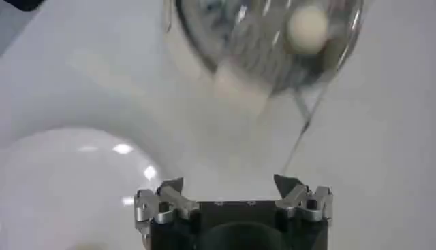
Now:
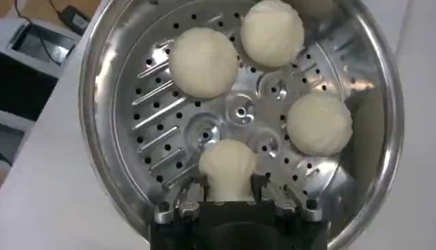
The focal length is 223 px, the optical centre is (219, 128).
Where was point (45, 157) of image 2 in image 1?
[74, 11]
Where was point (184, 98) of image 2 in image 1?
out of view
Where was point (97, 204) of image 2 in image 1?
[116, 66]
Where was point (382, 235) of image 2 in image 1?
[317, 146]
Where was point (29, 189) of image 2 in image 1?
[56, 35]
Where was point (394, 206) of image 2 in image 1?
[329, 129]
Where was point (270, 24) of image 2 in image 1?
out of view
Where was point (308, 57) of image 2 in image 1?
out of view
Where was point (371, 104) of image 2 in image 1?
[344, 16]
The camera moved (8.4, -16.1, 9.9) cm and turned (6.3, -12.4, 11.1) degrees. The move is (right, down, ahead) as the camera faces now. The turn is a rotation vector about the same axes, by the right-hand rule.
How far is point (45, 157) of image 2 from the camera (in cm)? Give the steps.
Same point in image 1: (74, 11)
Lens distortion: small
Corrected for the turn = (74, 11) rotated by (-6.3, 12.4, -11.1) degrees = (125, 72)
Disparity in y = 72 − 157 = -85 px
Pixels from centre = 72 − 128 = -56 px
Depth = (focal length × move down − pixels from centre × move ahead) / disparity = (223 × (-16.1) − (-56) × 9.9) / (-85) = (-3590.3 − (-554.4)) / (-85) = -3035.9 / (-85) = 35.7 cm
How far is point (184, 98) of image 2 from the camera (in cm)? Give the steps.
Same point in image 1: out of view, so can't triangulate
Depth by eye ≈ 25.0 cm
